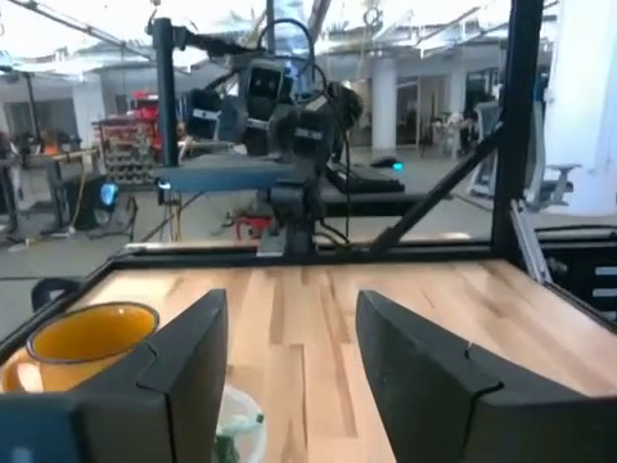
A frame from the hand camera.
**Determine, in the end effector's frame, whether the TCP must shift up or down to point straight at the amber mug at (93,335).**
Down.

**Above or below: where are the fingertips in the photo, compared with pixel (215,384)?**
Above.

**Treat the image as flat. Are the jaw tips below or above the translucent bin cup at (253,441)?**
Above.

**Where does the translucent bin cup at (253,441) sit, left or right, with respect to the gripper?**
Left.

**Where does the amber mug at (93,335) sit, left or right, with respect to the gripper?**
Left.

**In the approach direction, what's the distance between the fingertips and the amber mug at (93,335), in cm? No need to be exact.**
Roughly 20 cm.

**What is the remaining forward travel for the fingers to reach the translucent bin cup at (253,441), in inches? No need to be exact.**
Roughly 3 in.

